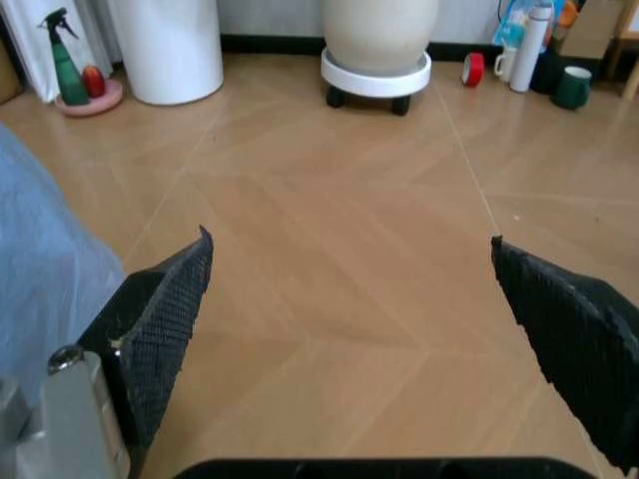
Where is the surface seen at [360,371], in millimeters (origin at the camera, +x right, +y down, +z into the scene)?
(72, 158, 533)

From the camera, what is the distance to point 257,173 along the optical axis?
892 millimetres

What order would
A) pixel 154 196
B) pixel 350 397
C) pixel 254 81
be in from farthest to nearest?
pixel 254 81, pixel 154 196, pixel 350 397

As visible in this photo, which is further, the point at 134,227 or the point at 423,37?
the point at 423,37

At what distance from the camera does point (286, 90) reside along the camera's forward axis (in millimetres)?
1249

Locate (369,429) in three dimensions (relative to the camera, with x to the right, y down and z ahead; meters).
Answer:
(0.077, 0.205, 0.475)

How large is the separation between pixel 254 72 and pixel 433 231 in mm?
972

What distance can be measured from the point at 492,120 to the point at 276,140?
0.751 meters

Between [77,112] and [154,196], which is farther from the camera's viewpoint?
[77,112]

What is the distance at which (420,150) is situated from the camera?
980 millimetres

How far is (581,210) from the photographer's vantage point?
0.815 m

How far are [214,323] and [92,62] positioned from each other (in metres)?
1.123

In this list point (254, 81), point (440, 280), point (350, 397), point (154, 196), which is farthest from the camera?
point (254, 81)

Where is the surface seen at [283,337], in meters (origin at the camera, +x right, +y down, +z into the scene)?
(-0.060, 0.124, 0.571)

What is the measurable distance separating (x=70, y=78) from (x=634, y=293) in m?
1.595

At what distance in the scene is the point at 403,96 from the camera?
1083 mm

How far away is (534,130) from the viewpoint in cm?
107.7

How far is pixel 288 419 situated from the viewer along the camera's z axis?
483 millimetres

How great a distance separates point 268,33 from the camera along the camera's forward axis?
4.905 ft

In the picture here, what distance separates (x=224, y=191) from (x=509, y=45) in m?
1.212

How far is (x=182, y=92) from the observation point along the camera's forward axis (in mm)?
1133

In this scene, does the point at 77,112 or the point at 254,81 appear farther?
the point at 254,81

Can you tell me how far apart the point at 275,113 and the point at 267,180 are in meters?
0.327
